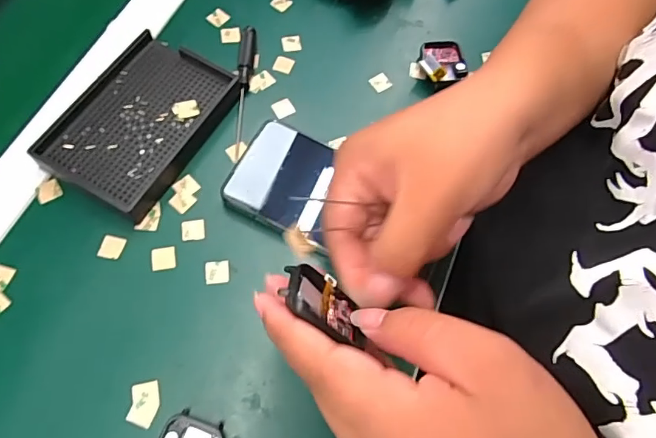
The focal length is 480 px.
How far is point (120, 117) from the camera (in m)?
0.360
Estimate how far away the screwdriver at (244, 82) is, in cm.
39.3
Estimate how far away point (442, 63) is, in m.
0.409
